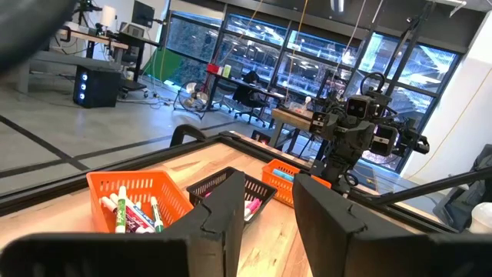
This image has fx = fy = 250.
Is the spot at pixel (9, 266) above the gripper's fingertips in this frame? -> no
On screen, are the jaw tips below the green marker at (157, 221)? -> no
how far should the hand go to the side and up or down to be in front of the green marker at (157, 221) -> 13.0 cm to the left; 15.8 cm down
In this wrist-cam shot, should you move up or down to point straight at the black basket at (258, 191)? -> down
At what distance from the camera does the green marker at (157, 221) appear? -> 32.9 cm
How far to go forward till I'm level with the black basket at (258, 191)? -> 33.3 cm
